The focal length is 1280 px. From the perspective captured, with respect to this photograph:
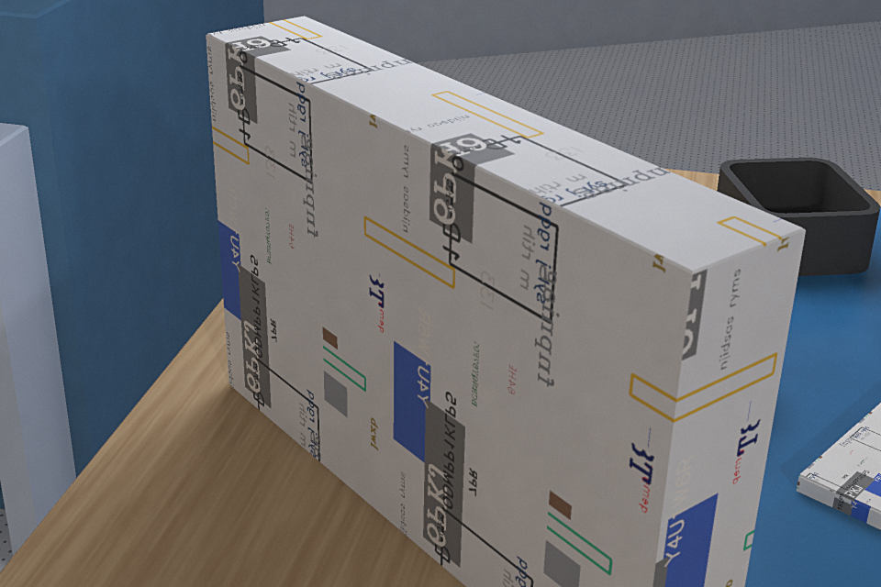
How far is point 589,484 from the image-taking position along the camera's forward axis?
476 millimetres

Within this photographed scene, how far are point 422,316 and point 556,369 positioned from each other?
3.24 inches

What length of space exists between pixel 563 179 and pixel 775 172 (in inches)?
19.18

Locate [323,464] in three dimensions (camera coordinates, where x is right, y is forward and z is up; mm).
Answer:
(-59, 647, -86)

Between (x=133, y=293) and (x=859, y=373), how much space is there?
59.72 inches

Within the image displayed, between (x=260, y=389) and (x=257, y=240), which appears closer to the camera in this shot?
(x=257, y=240)

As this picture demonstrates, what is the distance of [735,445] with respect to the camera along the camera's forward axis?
1.512 feet

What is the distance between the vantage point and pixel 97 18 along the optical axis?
1829 mm

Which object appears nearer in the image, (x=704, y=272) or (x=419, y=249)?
(x=704, y=272)

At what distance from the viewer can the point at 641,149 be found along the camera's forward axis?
3572 mm

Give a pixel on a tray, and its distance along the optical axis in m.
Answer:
(809, 193), 0.922 m

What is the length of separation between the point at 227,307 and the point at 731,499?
31.5 cm

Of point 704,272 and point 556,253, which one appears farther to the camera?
point 556,253

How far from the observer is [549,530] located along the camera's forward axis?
0.505 m

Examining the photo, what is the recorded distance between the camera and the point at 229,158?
63.5 cm

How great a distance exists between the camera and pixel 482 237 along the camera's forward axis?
19.15 inches

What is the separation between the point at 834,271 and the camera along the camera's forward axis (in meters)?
0.847

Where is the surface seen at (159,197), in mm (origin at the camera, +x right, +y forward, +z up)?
(-465, 2114, 158)
